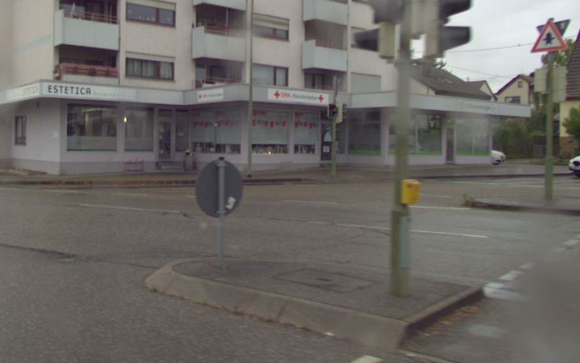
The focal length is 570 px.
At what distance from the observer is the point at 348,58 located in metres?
35.3

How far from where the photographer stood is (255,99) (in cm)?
2493

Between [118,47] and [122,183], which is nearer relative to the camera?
[122,183]

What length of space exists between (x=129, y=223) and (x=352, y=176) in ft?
52.3

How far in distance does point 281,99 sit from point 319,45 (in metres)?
11.3

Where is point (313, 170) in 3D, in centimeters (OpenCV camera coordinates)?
(105, -56, 2819)

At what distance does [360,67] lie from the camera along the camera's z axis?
36132mm

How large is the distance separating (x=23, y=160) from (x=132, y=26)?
9083mm

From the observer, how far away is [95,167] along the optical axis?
26.0m

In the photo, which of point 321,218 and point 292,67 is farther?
point 292,67

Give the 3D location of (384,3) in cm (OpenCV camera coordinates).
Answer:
(75, -138, 465)

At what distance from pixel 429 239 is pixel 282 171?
743 inches

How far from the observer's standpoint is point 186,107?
29544 mm

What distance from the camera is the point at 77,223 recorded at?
10.3m

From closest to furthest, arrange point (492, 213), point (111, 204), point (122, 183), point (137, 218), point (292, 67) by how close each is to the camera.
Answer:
point (137, 218), point (492, 213), point (111, 204), point (122, 183), point (292, 67)

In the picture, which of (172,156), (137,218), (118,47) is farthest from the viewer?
(172,156)

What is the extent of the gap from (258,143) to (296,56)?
8.45 metres

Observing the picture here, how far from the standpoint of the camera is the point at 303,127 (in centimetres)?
2944

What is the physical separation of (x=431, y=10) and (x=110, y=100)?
2198 cm

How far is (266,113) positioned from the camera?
27.6 m

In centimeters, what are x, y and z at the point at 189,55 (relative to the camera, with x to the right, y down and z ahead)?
(-530, -644, 2939)

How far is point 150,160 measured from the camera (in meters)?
28.1

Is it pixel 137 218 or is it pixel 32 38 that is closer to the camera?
pixel 137 218
